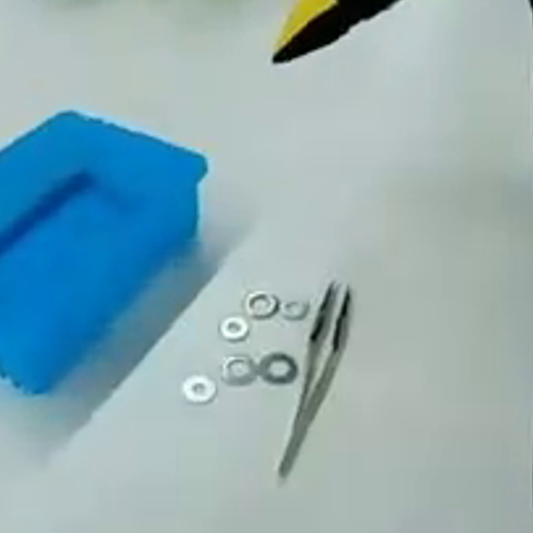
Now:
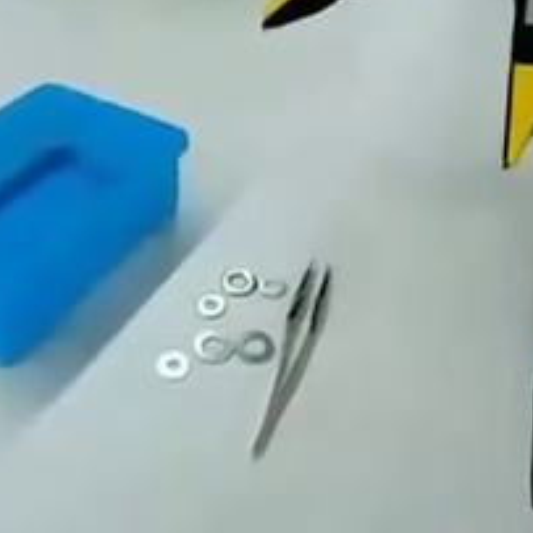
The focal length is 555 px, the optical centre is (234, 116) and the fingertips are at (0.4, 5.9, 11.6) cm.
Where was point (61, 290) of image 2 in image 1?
[87, 317]
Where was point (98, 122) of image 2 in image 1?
[118, 148]
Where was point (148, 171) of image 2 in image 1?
[168, 197]
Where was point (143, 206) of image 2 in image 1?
[164, 231]
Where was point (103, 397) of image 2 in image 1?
[130, 421]
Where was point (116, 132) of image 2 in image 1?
[136, 159]
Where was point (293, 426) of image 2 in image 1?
[317, 445]
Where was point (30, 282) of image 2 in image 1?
[56, 310]
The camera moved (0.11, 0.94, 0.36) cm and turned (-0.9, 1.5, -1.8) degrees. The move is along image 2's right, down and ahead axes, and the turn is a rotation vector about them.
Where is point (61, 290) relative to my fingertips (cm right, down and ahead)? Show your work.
In image 1: (87, 317)
Lens distortion: too large to triangulate
Depth by eye ≈ 25.3 cm
Right of the camera ≈ -8.4 cm
Down from the camera ≈ 8.5 cm
From the fingertips = (right, down, depth) - fingertips = (-8.4, 8.5, 25.3) - (0.4, 5.9, 11.6) = (-8.8, 2.6, 13.7) cm
Would closing now pinch that exact spot? no
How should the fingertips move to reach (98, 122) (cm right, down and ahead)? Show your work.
In image 1: (118, 148)
Lens distortion: too large to triangulate
Depth by eye ≈ 35.3 cm
Right of the camera ≈ -8.8 cm
Down from the camera ≈ 0.3 cm
From the fingertips = (right, down, depth) - fingertips = (-8.8, 0.3, 35.3) - (0.4, 5.9, 11.6) = (-9.2, -5.6, 23.7) cm
Would closing now pinch that exact spot? no
